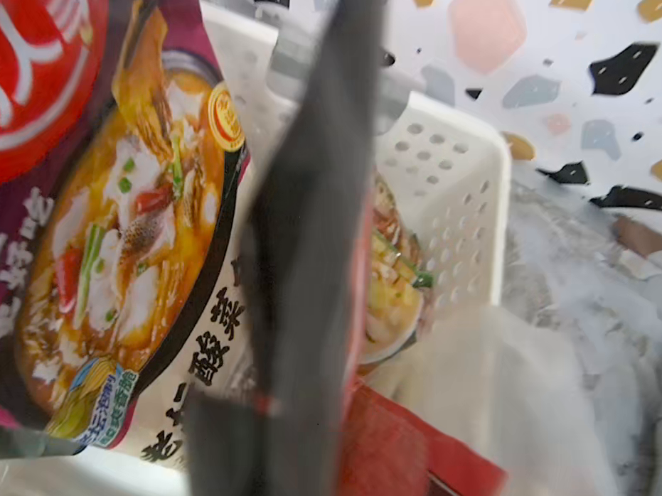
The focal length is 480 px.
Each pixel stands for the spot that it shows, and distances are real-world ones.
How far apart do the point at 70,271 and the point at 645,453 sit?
379 millimetres

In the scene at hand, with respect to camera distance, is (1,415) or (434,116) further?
(434,116)

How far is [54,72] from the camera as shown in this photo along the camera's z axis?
0.389ft

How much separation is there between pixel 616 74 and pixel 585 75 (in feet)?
0.058

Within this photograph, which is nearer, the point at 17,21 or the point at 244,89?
the point at 17,21

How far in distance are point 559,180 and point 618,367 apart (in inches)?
6.09

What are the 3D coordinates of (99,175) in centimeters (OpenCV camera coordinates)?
(-7.6, -2.2, 14.7)

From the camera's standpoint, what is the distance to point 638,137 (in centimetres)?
39.4

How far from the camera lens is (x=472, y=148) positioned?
11.71 inches

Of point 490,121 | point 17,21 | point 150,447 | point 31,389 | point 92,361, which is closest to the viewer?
point 17,21

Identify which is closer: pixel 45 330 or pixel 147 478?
pixel 45 330

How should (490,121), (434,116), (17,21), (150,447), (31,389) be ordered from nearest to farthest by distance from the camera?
(17,21)
(31,389)
(150,447)
(434,116)
(490,121)

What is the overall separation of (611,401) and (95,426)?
0.342 meters

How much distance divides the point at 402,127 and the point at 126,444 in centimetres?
21.8

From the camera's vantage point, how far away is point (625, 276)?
405mm

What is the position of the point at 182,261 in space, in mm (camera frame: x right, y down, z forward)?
(-61, 5, 187)

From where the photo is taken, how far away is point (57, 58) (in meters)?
0.118

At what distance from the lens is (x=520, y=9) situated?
13.86 inches

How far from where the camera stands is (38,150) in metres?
0.118

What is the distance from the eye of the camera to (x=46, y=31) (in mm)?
114

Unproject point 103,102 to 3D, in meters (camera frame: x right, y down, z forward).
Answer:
(-0.071, -0.042, 0.141)

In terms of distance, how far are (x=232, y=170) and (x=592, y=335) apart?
0.295m

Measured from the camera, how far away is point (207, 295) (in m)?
0.201
